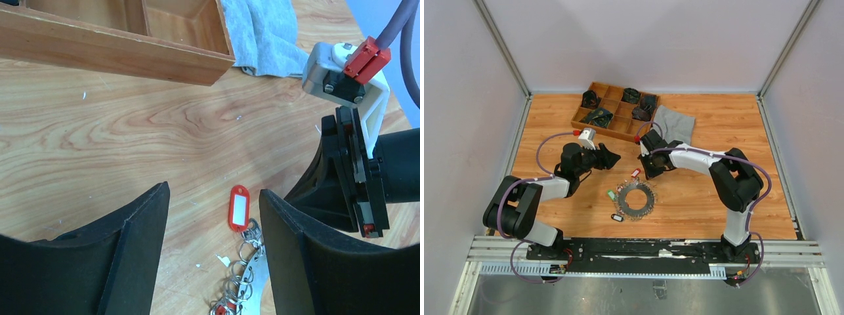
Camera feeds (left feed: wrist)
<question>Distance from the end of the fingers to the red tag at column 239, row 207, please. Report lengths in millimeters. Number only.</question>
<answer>119</answer>
